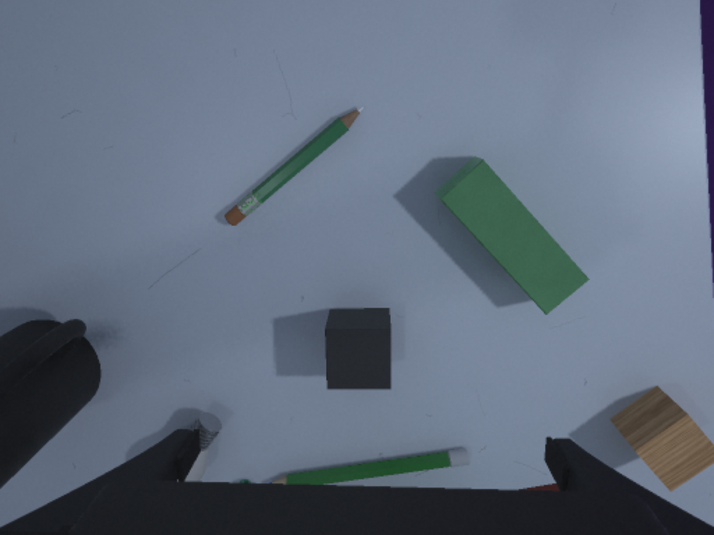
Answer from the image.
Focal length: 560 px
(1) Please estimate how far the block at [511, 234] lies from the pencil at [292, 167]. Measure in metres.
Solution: 0.127
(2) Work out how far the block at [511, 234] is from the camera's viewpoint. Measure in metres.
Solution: 0.303
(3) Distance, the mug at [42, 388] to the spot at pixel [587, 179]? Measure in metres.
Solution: 0.325
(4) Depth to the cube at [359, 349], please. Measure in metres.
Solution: 0.313
